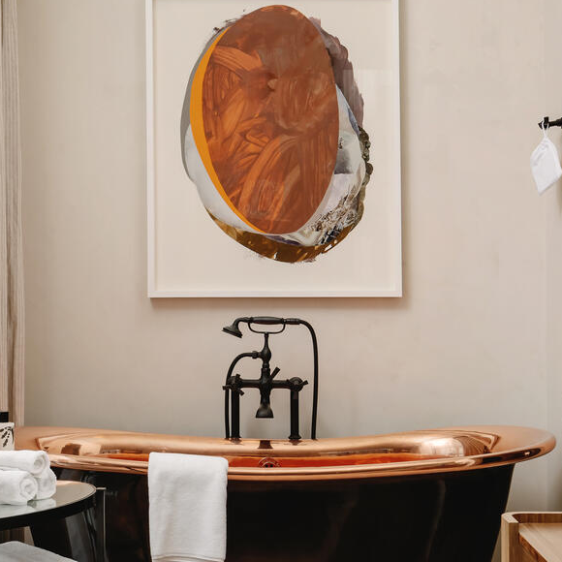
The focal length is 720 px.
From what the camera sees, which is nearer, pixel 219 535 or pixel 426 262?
pixel 219 535

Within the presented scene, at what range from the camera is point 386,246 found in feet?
8.76

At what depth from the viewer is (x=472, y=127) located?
271 centimetres

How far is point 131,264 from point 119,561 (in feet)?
3.62

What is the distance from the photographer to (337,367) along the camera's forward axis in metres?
2.65

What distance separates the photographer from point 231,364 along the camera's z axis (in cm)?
252

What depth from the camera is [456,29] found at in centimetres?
272

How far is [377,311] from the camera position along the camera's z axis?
8.76 feet

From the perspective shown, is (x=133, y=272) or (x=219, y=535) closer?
(x=219, y=535)

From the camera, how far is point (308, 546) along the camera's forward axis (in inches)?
76.4

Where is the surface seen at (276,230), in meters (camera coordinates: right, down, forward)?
(-0.02, -0.19, 2.66)

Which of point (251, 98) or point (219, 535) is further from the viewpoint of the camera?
point (251, 98)

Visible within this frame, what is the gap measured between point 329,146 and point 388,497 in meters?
1.31

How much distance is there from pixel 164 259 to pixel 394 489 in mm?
1206

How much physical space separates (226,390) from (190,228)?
624 mm

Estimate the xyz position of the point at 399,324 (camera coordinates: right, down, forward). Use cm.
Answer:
(44, 16, 267)

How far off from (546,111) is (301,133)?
35.3 inches

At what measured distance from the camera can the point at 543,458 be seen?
262 cm

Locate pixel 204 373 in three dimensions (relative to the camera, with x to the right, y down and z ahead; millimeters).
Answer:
(-279, 340, 2642)

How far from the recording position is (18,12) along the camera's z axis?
8.86ft

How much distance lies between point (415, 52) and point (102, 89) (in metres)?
1.17
